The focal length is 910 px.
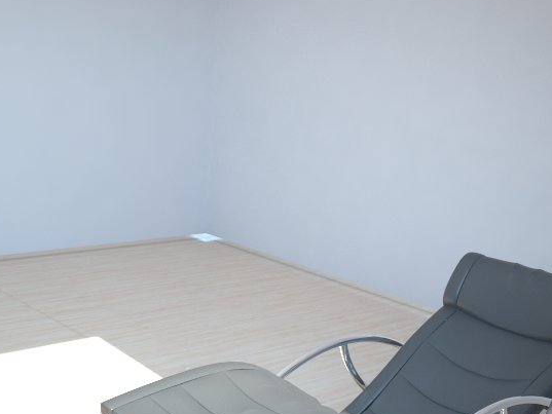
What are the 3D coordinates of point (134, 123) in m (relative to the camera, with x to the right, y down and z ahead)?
(-1.17, -0.69, 7.63)

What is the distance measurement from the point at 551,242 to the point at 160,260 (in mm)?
3185

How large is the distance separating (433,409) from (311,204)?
3.84m

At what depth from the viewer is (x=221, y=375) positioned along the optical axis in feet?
9.96

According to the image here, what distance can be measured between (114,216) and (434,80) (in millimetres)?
2965

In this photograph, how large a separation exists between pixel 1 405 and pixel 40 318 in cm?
135

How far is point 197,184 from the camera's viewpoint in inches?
322

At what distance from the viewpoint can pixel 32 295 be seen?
622 cm

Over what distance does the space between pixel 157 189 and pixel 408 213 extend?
7.92 feet

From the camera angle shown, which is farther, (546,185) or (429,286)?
(429,286)

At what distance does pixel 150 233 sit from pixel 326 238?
5.47 ft

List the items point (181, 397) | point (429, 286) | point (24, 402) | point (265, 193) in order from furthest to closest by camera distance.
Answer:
point (265, 193)
point (429, 286)
point (24, 402)
point (181, 397)

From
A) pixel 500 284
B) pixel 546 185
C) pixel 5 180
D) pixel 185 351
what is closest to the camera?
pixel 500 284

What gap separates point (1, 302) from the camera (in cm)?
602

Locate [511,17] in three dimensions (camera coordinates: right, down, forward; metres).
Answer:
(1.50, -1.21, 5.78)

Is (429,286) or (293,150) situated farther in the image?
(293,150)

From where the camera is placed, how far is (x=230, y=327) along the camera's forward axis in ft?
19.1

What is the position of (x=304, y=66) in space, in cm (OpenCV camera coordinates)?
(23, -112, 723)

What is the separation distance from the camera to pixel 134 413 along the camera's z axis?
108 inches

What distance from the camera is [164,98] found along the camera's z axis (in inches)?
306

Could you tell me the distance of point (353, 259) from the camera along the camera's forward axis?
6.97 metres

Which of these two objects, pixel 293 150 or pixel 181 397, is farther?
pixel 293 150

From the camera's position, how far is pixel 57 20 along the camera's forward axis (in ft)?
23.0
